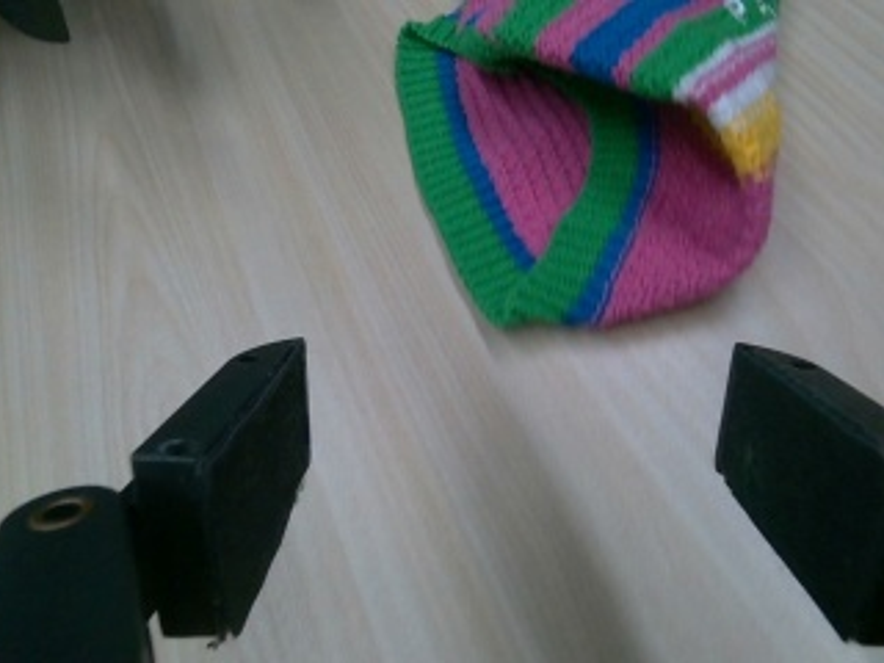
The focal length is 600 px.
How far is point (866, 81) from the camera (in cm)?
20.6
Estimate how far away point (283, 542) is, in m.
0.165
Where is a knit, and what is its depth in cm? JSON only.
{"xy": [592, 117], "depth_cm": 20.6}
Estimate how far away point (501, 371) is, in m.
0.177
